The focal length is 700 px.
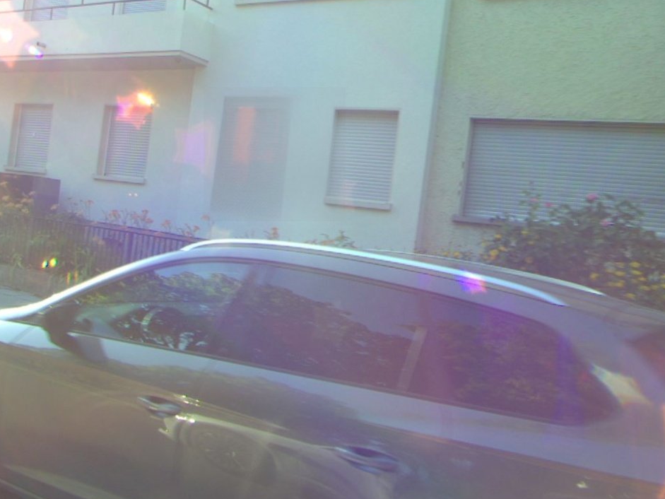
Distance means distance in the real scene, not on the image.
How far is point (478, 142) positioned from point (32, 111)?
33.2 ft

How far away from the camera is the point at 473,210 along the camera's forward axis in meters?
9.70

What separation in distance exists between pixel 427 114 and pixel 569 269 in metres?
3.78

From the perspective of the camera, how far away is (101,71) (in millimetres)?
13460

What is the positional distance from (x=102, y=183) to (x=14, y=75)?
379 centimetres

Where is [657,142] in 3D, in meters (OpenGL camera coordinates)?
(3.99, 1.27, -8.51)

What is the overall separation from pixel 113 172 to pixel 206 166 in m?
2.63

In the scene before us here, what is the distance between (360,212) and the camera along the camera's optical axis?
10288 mm

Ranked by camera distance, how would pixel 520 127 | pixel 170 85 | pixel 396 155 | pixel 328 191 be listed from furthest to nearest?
pixel 170 85 → pixel 328 191 → pixel 396 155 → pixel 520 127

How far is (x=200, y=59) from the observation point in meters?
11.8

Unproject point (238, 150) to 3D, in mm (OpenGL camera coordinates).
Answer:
(-1582, 1609, -11703)

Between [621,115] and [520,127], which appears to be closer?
[621,115]

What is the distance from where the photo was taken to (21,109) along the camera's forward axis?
15125mm

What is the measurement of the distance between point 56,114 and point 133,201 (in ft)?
9.57

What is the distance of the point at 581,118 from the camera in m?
8.83

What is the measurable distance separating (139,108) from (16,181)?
9.14ft

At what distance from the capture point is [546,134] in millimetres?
9211

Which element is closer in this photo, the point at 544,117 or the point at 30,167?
the point at 544,117

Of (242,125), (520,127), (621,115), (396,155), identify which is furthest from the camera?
(242,125)

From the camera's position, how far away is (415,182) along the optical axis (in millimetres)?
9830

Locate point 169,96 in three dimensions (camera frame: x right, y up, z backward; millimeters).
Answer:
(-2966, 2672, -12633)

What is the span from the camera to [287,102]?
11.1 meters

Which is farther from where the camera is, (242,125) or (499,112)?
(242,125)
